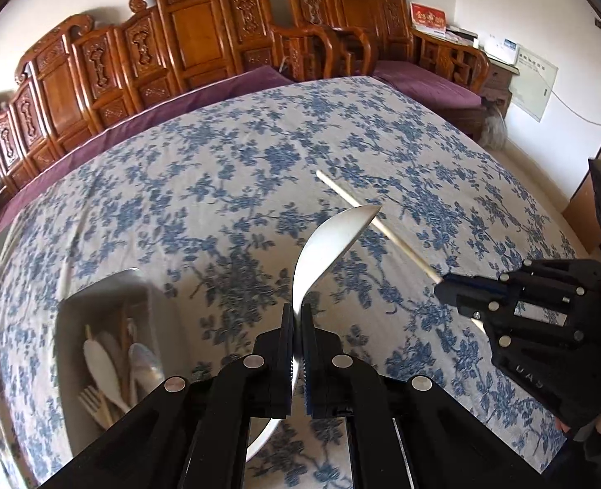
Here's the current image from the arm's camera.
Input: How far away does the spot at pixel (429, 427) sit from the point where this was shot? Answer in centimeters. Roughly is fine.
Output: 5
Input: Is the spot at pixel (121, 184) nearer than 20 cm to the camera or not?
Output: no
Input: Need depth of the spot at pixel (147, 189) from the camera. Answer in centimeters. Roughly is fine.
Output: 32
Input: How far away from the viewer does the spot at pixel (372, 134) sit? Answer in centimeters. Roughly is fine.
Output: 36
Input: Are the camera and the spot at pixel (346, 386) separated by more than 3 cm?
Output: yes
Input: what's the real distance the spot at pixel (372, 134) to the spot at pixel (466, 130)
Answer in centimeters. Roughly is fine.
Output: 87
